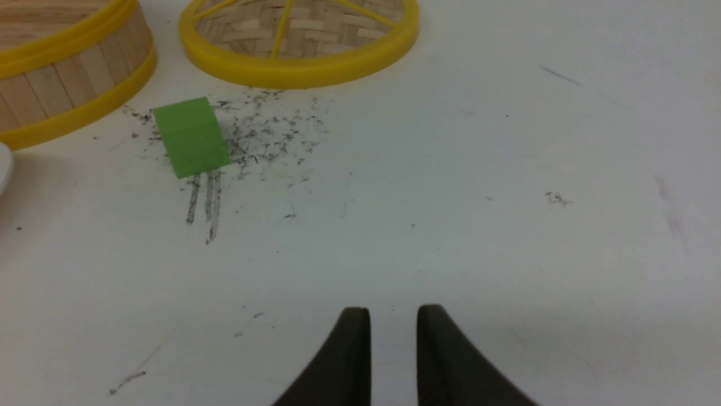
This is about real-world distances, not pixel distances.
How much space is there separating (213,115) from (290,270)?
0.382 ft

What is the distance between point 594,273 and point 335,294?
5.41 inches

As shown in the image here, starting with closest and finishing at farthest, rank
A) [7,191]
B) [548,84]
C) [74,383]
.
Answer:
[74,383] < [7,191] < [548,84]

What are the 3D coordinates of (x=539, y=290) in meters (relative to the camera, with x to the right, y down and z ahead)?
(0.086, 0.040, 0.264)

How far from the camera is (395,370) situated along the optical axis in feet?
0.763

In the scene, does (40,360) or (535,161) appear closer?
(40,360)

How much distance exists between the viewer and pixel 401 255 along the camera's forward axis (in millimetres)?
283

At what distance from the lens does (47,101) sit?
353 mm

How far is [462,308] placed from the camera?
0.257 metres

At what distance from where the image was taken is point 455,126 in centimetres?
37.2

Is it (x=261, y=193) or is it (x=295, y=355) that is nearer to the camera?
(x=295, y=355)

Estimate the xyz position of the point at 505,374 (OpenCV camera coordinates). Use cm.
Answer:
(6.0, 7.3, 23.0)

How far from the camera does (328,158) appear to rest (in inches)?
13.73

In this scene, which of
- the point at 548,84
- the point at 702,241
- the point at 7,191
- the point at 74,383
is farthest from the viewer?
the point at 548,84

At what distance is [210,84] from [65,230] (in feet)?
0.571

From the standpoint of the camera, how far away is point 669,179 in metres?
0.325

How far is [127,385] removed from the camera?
229 mm

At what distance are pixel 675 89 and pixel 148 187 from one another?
397mm

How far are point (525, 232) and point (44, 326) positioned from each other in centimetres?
25.7

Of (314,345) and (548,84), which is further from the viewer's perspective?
(548,84)

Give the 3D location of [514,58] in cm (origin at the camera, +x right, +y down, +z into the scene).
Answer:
(12.5, -13.4, 44.7)

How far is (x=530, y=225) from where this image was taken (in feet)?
0.979

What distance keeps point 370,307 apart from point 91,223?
0.178m
